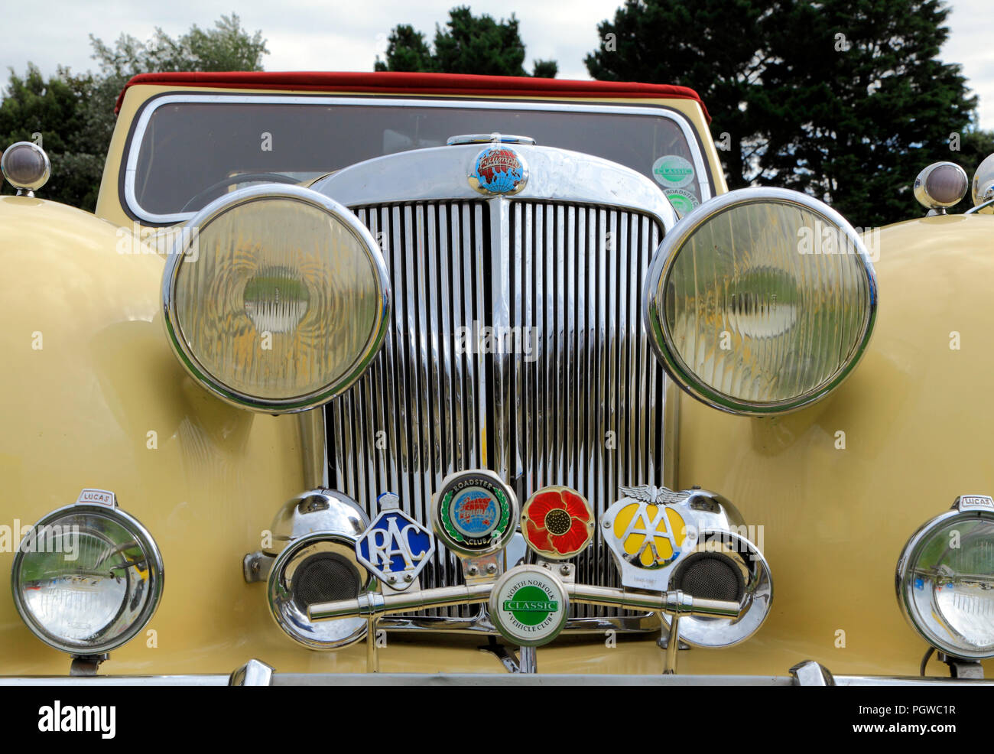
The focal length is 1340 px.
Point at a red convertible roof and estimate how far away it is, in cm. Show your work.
Pixel: (417, 86)
Edges: (129, 81), (701, 101)
Apparent size = √((701 - 129)² + (101 - 81)²) = 572 px
True size ≈ 114.5 cm
Depth = focal length · true size / apparent size = 1340 · 114.5 / 572 = 268.2 cm
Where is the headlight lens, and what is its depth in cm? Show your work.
Pixel: (761, 300)
Edges: (656, 350), (865, 253)
Apparent size = √((865 - 656)² + (350 - 253)²) = 230 px
True size ≈ 27.8 cm
Depth = focal length · true size / apparent size = 1340 · 27.8 / 230 = 162.0 cm
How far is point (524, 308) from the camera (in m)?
1.823
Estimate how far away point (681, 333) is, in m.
1.636
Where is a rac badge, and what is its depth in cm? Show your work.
Pixel: (394, 545)
Edges: (384, 492), (401, 590)
Apparent size = √((401 - 384)² + (590 - 492)²) = 99 px
True size ≈ 11.6 cm
Depth = focal length · true size / apparent size = 1340 · 11.6 / 99 = 157.0 cm
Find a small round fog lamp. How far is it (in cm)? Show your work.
Pixel: (86, 577)
Edges: (65, 651), (112, 493)
Apparent size = √((112 - 65)² + (651 - 493)²) = 165 px
True size ≈ 17.7 cm
Depth = focal length · true size / apparent size = 1340 · 17.7 / 165 = 143.7 cm
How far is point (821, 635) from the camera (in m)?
1.651
